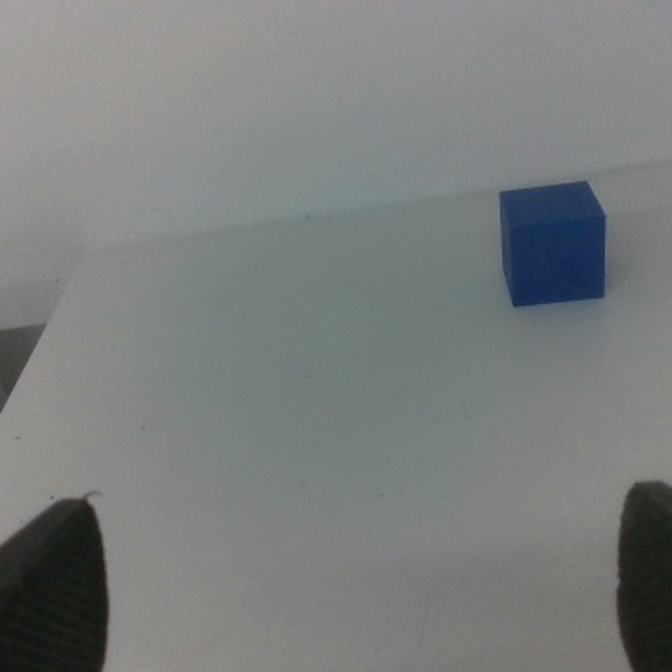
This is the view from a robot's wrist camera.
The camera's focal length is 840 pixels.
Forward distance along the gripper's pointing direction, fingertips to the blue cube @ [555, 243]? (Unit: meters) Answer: 0.334 meters.
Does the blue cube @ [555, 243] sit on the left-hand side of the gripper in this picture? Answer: No.
